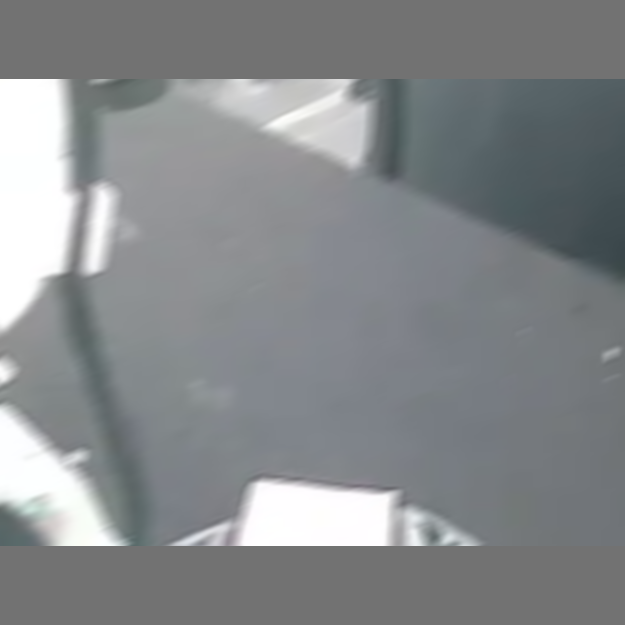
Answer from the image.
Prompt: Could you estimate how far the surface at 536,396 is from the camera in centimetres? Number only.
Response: 46.0

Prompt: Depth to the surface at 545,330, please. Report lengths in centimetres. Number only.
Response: 49.4

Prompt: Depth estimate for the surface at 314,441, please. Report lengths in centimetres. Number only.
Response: 44.7

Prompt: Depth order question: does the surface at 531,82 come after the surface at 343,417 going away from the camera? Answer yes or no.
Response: Yes

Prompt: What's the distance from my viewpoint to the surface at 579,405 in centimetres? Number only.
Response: 45.5

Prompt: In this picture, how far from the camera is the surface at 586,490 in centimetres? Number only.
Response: 41.8

